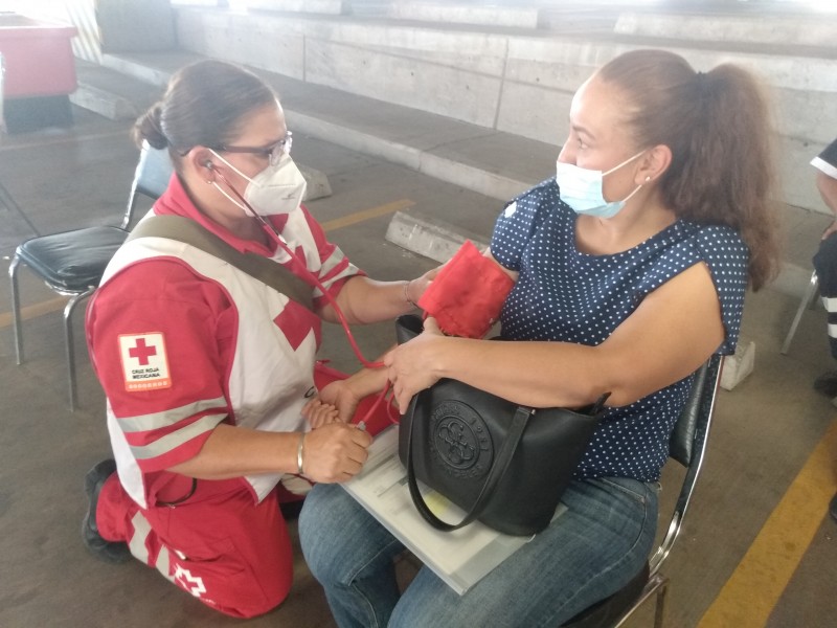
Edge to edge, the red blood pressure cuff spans 0.12 m.
